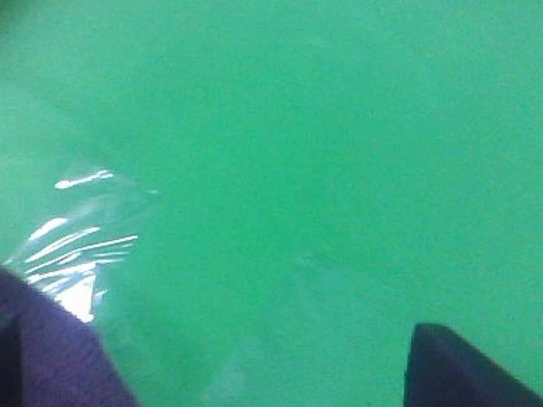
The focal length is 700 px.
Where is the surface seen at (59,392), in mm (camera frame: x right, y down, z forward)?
(-337, 300, 1110)

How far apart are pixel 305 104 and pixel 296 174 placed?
0.045 meters

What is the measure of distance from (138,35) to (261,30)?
7.7 centimetres

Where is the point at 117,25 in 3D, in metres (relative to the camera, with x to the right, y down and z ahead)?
(-0.096, -0.111, 0.430)

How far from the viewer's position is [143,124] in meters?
0.411

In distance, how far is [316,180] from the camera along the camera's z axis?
1.333ft

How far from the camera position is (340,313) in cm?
38.3

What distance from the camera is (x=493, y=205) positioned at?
408mm

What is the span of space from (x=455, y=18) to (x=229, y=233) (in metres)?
0.197

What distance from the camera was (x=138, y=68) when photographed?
42.2 cm

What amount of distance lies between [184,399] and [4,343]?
0.903ft

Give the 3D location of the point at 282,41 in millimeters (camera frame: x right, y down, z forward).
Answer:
(7, -100, 433)

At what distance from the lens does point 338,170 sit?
409 mm

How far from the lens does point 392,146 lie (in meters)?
0.415

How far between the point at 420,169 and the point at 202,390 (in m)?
0.175

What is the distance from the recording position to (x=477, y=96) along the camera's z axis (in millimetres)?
429

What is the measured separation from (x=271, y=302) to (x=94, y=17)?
0.685ft

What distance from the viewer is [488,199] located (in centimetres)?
40.9
